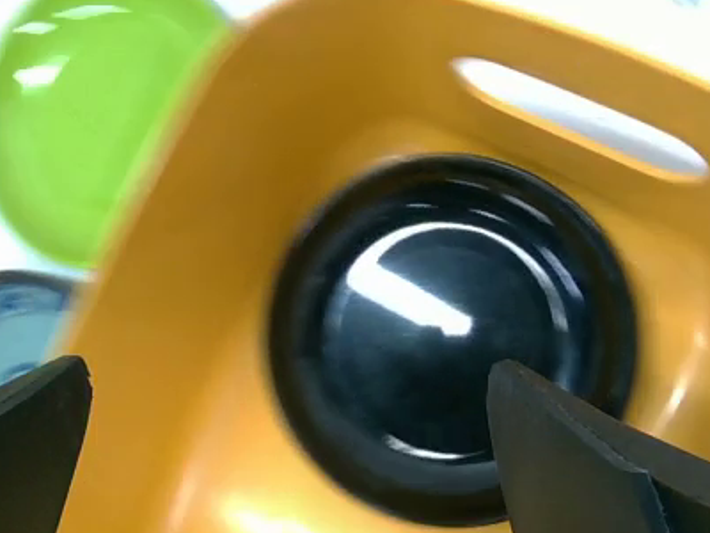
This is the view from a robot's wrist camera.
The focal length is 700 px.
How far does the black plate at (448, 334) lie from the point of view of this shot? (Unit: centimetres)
28.7 cm
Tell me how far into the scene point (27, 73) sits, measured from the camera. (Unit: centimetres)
35.4 cm
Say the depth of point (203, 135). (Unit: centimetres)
22.6 cm
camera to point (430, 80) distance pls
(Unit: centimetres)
25.0 cm
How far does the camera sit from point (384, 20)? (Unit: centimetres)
21.6 cm
